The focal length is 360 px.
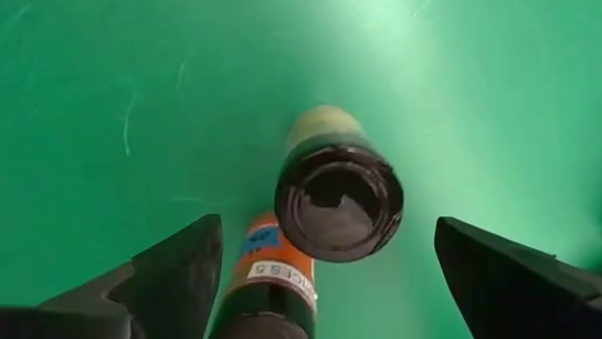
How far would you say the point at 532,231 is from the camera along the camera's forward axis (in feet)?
0.779

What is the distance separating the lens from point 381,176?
0.114m

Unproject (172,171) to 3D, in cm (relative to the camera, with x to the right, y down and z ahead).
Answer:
(-8.2, 0.1, 22.8)

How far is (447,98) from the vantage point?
0.213m

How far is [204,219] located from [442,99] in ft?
0.544

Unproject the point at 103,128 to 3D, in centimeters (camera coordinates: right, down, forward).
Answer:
(-12.3, -2.5, 22.0)

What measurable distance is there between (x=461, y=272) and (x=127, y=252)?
0.737 ft

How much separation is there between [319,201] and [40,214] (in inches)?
8.66

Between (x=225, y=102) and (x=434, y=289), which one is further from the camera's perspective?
(x=434, y=289)

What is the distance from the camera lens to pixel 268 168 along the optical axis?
0.743 ft

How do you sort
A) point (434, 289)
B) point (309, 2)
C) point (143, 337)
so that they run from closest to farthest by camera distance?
point (143, 337) → point (309, 2) → point (434, 289)

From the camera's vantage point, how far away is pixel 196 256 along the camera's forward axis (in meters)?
0.082

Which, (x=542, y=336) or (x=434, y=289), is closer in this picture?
(x=542, y=336)

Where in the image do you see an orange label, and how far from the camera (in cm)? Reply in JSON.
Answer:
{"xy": [283, 252], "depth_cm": 17.1}

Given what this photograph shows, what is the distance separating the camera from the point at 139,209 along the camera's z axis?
236 millimetres

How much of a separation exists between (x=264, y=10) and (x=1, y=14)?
151 millimetres

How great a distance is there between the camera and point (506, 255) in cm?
7.8

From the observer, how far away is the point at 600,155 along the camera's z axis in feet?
0.728
